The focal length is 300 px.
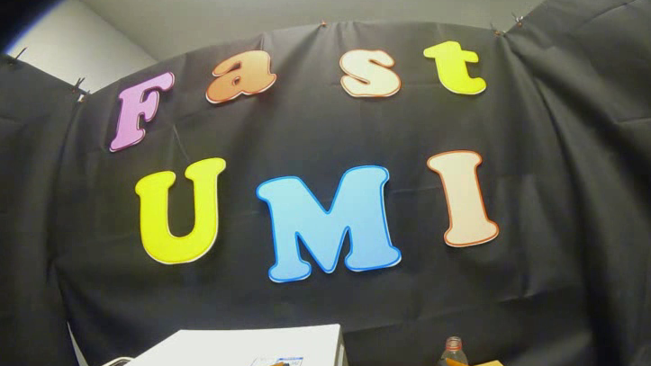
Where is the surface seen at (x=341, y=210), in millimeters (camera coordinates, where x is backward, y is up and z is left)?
(-737, -81, -41)

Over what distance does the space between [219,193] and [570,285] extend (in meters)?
1.052

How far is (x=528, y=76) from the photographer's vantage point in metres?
0.805

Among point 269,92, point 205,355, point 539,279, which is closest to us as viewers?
point 205,355

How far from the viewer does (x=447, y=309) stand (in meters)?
0.629

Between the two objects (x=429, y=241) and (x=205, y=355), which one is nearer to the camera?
(x=205, y=355)

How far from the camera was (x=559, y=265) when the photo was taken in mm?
594

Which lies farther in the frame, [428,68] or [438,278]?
[428,68]

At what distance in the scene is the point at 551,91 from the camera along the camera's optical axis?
2.371 feet

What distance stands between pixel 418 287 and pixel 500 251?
263 mm

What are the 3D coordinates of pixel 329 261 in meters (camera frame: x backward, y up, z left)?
(-0.702, -0.222, -0.007)

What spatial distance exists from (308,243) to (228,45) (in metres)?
0.862

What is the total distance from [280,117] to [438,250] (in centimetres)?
60.5

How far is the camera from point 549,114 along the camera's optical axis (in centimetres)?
73.4

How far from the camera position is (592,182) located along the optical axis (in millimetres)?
555

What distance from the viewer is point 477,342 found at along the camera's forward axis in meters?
0.581

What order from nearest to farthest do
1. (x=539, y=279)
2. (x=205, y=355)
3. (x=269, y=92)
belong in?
(x=205, y=355)
(x=539, y=279)
(x=269, y=92)

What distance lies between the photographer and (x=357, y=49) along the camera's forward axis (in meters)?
0.890

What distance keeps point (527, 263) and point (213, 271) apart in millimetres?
872

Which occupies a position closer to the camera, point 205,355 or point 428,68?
point 205,355

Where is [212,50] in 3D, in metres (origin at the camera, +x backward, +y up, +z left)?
(-0.914, 0.583, 0.425)

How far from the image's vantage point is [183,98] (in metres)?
0.856

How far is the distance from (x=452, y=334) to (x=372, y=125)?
688 mm
